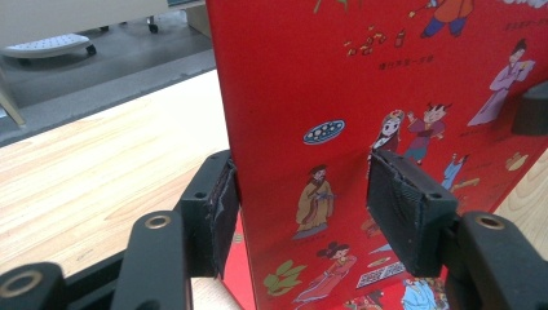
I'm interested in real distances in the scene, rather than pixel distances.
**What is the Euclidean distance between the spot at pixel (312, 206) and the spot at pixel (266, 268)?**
~4.9 cm.

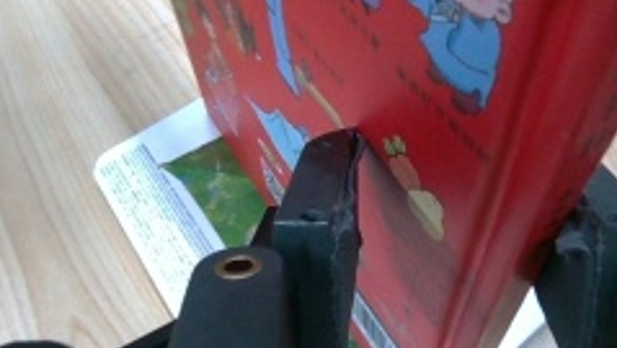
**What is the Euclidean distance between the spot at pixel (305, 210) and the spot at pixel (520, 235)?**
~2.8 cm.

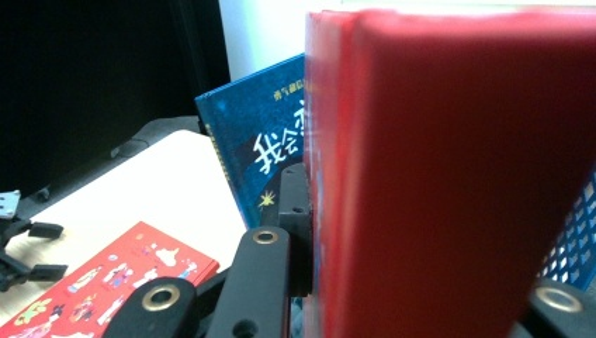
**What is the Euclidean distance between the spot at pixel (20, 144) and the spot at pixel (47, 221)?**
~102.5 cm.

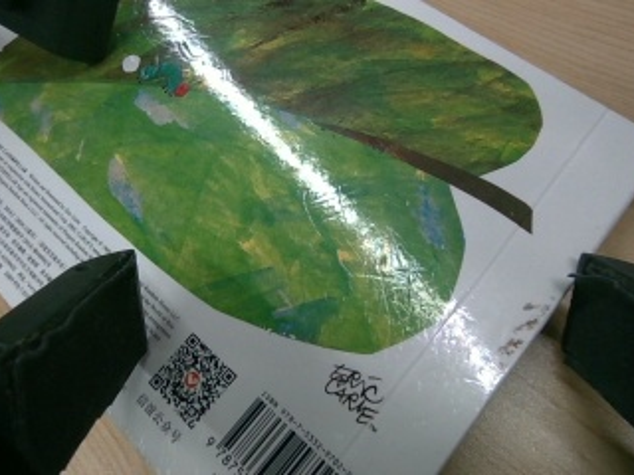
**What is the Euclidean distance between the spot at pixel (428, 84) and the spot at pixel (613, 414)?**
~8.3 cm.

